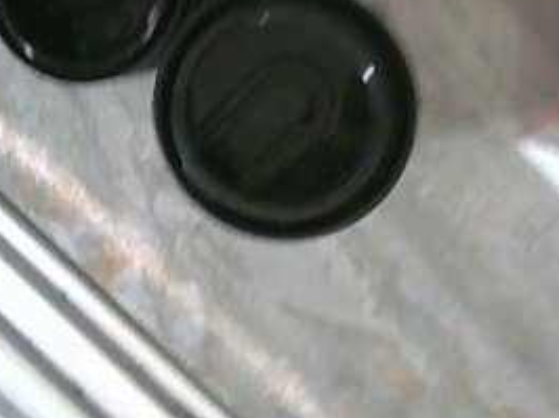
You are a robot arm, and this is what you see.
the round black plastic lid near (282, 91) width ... 3 inches
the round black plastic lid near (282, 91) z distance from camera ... 10 inches
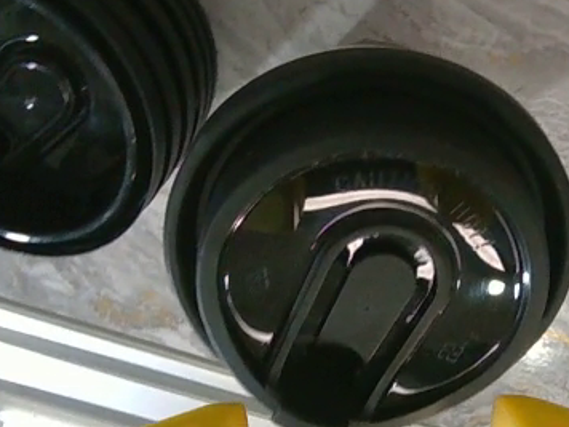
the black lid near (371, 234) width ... 3 inches
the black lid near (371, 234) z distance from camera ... 5 inches
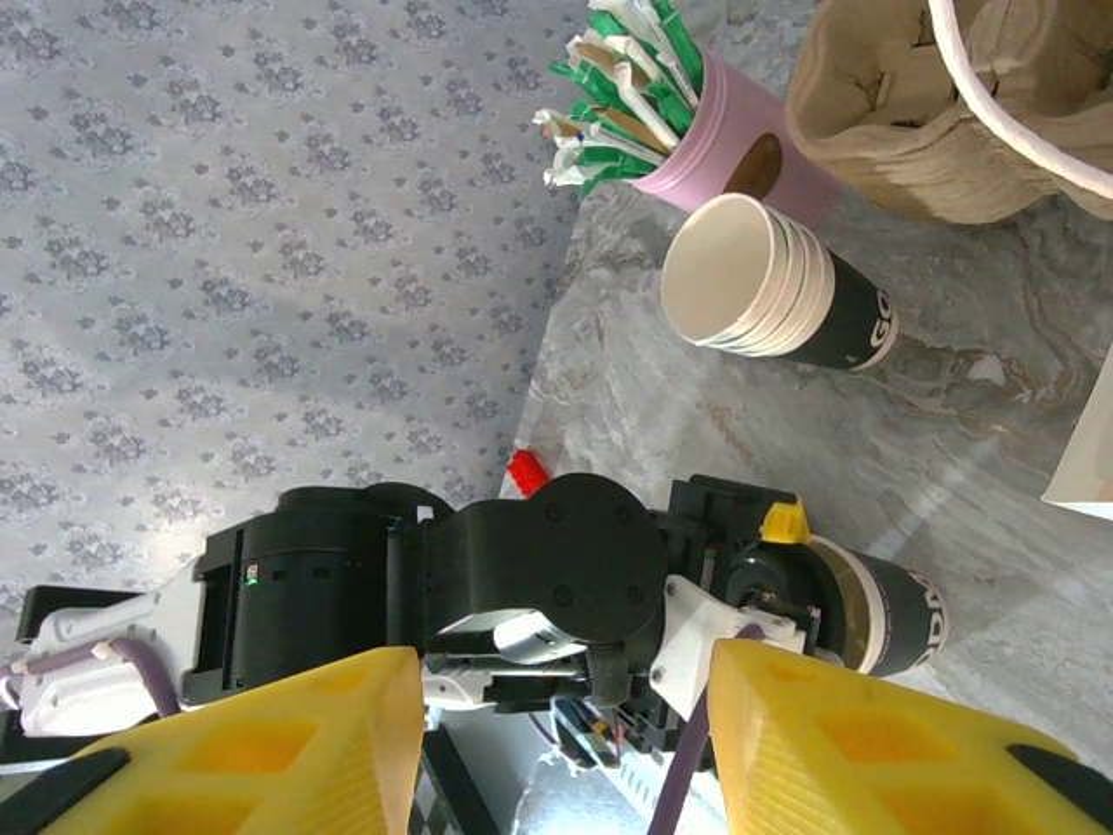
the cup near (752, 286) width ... 3 inches
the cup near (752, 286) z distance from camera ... 16 inches
